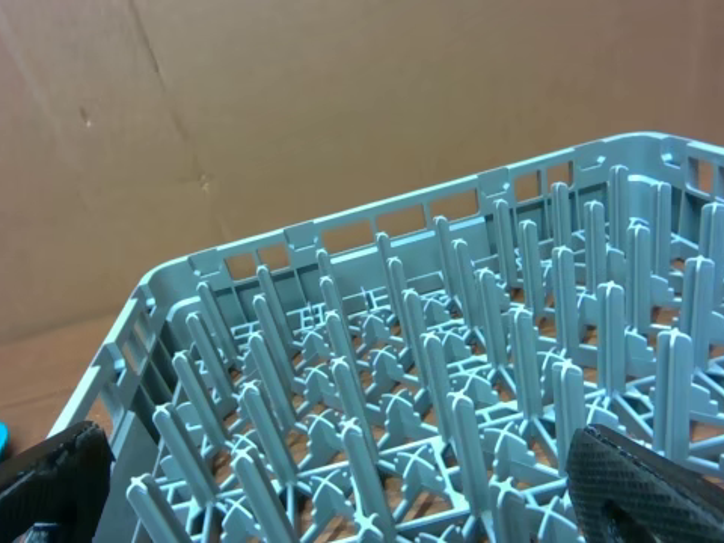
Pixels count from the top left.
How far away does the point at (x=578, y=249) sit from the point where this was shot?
46.8 centimetres
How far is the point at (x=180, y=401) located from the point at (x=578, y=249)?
37.6 centimetres
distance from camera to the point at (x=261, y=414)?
26.8 centimetres
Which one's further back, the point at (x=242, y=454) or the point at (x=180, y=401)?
the point at (x=180, y=401)
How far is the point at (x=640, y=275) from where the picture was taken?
37.0 centimetres
